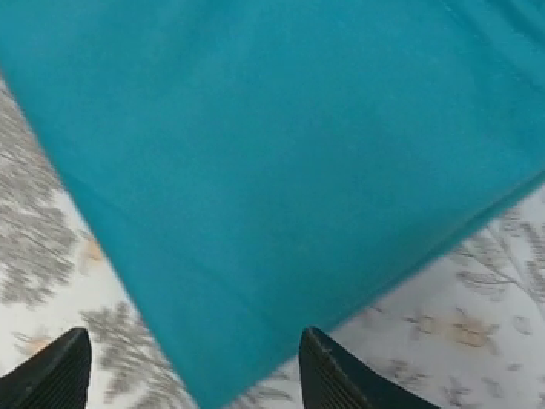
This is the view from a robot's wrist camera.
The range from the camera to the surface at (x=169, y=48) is 254 millimeters.
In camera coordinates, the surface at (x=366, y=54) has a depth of 233 millimeters.
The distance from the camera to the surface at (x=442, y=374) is 215 millimeters.
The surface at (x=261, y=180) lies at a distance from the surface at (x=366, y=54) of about 59 millimeters.
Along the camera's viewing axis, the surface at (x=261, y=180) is 236 millimeters out.
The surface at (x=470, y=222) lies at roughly 218 millimeters from the camera.
